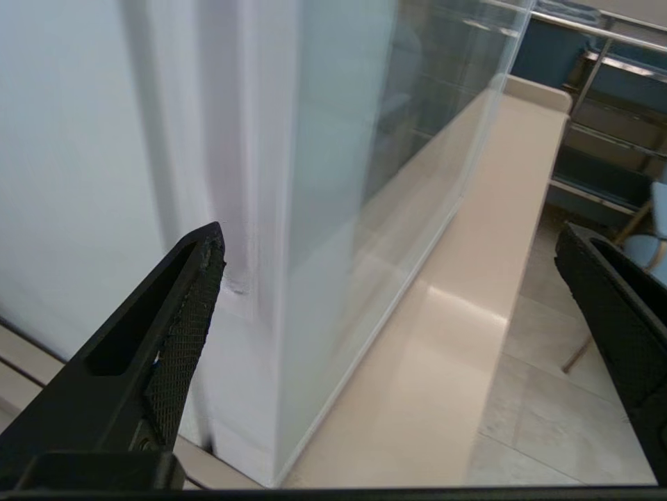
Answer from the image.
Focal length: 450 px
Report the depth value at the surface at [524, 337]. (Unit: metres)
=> 1.765 metres
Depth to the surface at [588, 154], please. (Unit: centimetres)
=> 222.5 centimetres
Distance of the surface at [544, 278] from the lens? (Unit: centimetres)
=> 203.6 centimetres
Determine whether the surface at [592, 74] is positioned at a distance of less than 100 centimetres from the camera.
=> No
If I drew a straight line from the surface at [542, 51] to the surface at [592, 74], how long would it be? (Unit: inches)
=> 8.8 inches
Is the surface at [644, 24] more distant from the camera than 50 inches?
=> Yes
